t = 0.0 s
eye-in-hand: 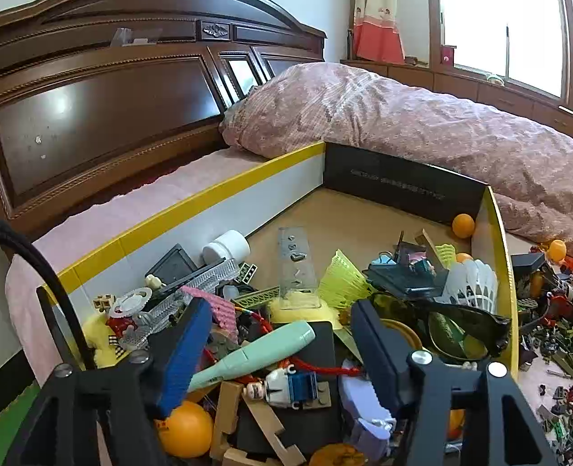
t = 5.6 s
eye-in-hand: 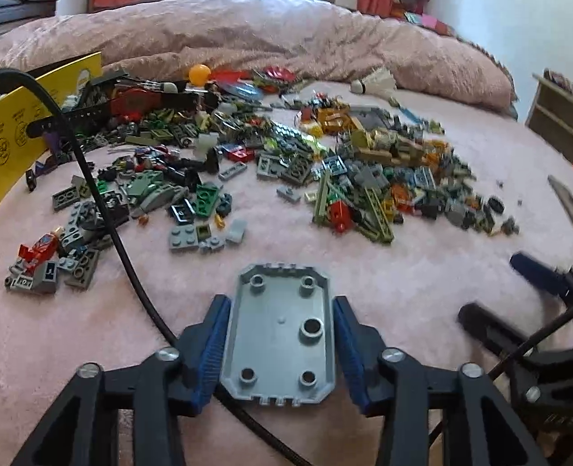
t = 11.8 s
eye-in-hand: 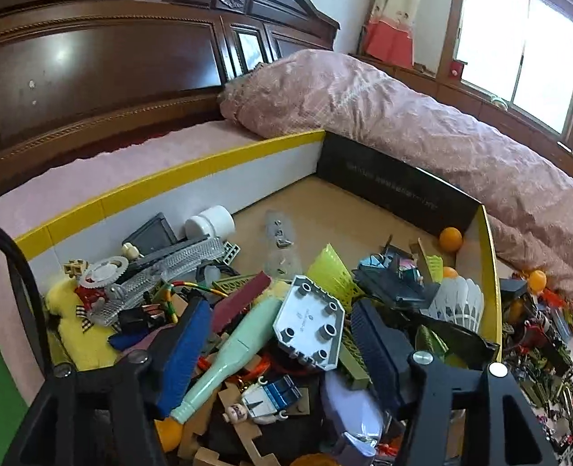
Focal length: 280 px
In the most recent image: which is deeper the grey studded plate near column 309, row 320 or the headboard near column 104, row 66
headboard
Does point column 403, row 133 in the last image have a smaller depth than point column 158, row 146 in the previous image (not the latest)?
no
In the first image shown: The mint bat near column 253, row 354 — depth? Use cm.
14.7
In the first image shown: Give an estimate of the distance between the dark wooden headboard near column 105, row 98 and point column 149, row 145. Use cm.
17.0
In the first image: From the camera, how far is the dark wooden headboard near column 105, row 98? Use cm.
48.4
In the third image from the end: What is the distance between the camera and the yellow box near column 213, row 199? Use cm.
32.1
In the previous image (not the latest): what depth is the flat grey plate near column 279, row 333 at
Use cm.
11.3
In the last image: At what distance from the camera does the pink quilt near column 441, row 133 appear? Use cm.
51.8
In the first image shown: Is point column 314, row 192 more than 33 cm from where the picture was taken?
yes
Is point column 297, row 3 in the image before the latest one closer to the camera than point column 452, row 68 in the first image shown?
yes
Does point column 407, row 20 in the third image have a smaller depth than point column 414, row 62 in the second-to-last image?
no
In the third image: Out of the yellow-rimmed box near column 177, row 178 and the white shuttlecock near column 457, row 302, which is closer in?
white shuttlecock
